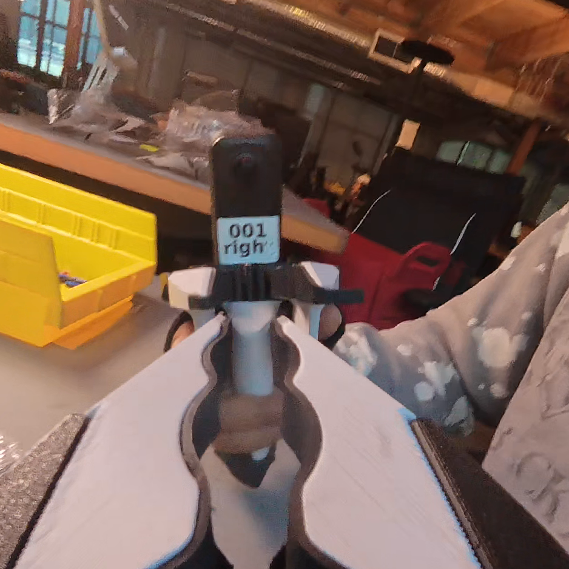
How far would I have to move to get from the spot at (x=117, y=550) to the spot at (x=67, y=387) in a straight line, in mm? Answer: Around 340 millimetres.
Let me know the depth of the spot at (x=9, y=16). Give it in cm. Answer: 523.1 centimetres.
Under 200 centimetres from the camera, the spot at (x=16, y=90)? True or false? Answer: true
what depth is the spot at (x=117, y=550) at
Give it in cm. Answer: Around 6.3 centimetres.
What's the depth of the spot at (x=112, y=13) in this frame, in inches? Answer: Looks like 44.4 inches.
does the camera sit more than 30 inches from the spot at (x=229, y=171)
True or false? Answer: false
